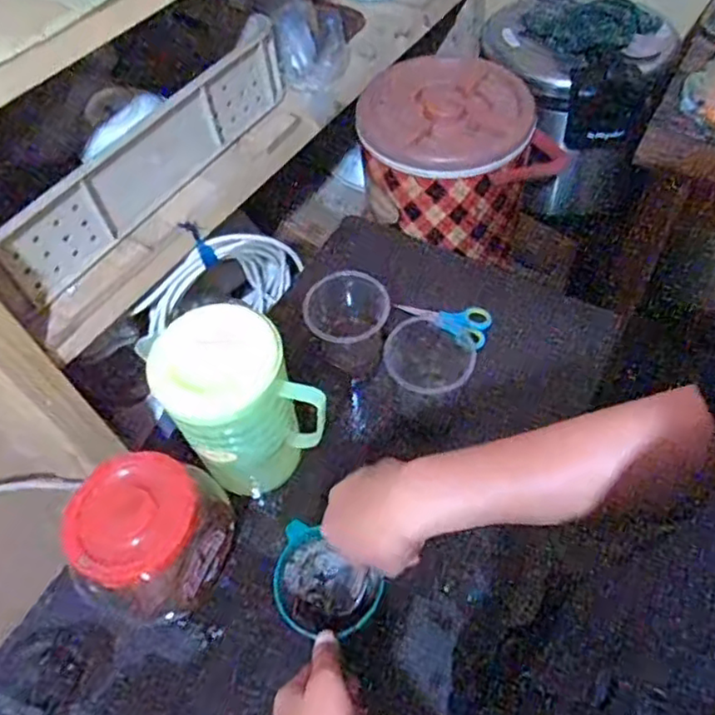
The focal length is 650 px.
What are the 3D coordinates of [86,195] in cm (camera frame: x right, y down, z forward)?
(-36.1, -21.9, 87.5)

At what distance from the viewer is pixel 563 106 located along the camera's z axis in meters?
1.098

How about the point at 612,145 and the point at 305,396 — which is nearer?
the point at 305,396

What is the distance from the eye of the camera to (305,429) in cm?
67.1

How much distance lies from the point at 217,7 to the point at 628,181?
720 mm

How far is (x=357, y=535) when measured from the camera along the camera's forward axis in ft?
1.478

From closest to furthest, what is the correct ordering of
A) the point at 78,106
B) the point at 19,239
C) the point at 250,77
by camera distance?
1. the point at 19,239
2. the point at 78,106
3. the point at 250,77

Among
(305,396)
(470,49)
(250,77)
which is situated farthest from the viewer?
(470,49)

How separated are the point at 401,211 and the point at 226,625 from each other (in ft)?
2.055

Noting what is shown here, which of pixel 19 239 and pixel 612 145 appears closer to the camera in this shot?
pixel 19 239

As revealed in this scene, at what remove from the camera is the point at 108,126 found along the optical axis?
0.910 meters

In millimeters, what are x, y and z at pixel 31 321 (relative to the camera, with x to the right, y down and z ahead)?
(-413, -49, 854)

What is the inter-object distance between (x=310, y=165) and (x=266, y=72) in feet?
1.765

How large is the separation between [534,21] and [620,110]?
0.784 feet

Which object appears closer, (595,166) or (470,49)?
(595,166)

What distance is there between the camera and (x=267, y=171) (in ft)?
3.532

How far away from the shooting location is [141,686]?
617mm

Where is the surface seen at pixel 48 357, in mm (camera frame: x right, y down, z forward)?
(-396, -3, 871)

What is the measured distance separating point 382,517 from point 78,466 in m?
0.708

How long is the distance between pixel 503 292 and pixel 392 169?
30.1cm

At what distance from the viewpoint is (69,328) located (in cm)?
89.4

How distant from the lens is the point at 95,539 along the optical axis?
543mm

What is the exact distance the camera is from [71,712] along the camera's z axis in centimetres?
60.4
